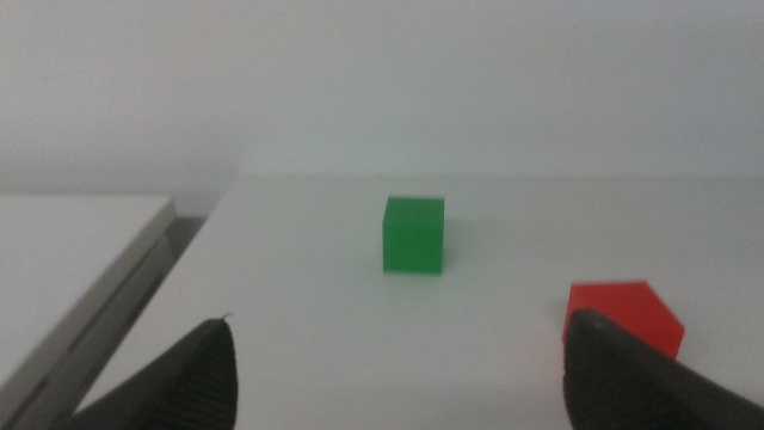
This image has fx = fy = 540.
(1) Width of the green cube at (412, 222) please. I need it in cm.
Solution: around 4.9 centimeters
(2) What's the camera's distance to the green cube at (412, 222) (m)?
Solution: around 0.455 meters
